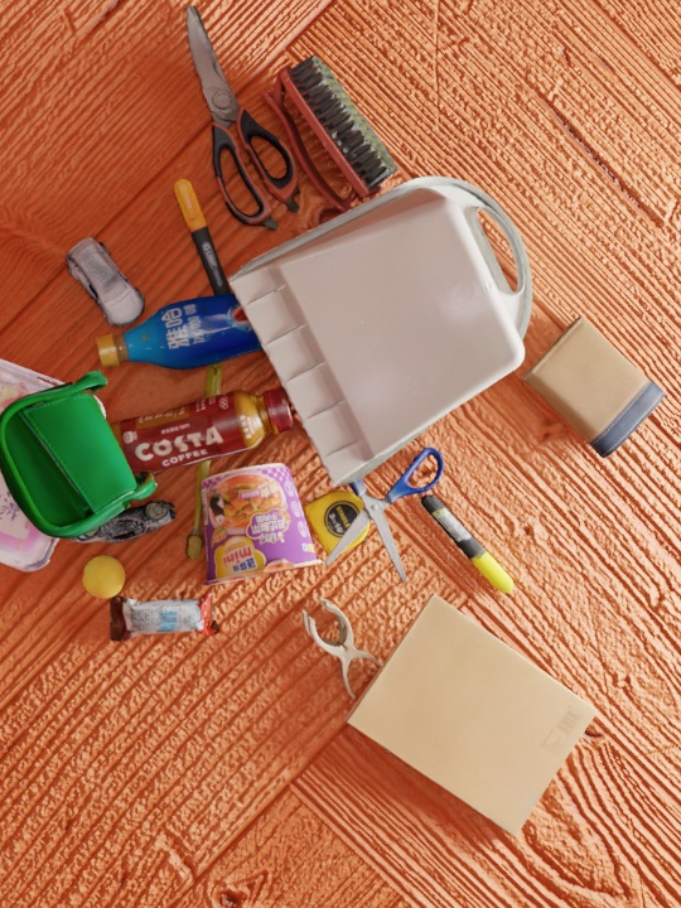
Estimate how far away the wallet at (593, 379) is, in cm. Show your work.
Opposite edges: (550, 347), (636, 429)
True span parallel to the image plane ≈ 11.5 cm
Span in the image = √((636 − 550)² + (429 − 347)²) = 119 px
Focal length ≈ 1160 px
Depth = focal length × true span ÷ span in the image = 1160 × 11.5 ÷ 119 = 112.1 cm
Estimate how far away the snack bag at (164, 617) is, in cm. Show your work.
Opposite edges: (109, 629), (220, 626)
True span parallel to the image plane ≈ 10.5 cm
Span in the image = √((220 − 109)² + (629 − 626)²) = 111 px
Depth = focal length × true span ÷ span in the image = 1160 × 10.5 ÷ 111 = 109.7 cm
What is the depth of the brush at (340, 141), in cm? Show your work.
Opposite edges: (281, 70), (371, 197)
True span parallel to the image plane ≈ 14.6 cm
Span in the image = √((371 − 281)² + (197 − 70)²) = 156 px
Depth = focal length × true span ÷ span in the image = 1160 × 14.6 ÷ 156 = 108.6 cm
